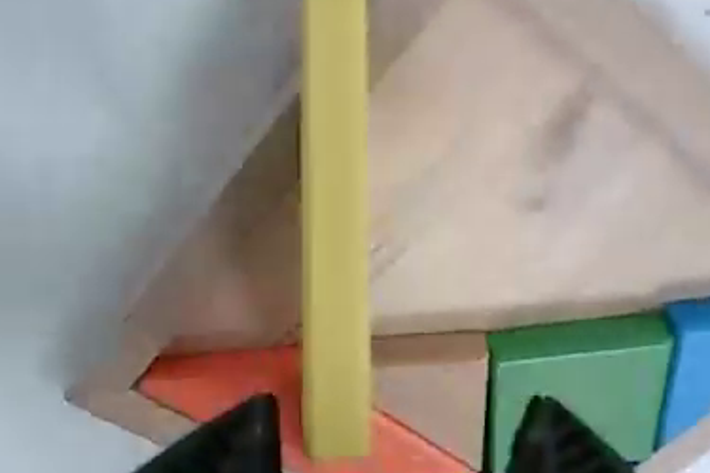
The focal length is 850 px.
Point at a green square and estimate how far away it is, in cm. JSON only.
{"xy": [604, 367], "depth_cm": 16.8}
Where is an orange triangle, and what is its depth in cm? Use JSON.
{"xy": [201, 386], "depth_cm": 17.0}
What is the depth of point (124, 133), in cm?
14.4
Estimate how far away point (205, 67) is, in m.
0.137
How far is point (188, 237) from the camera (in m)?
0.152
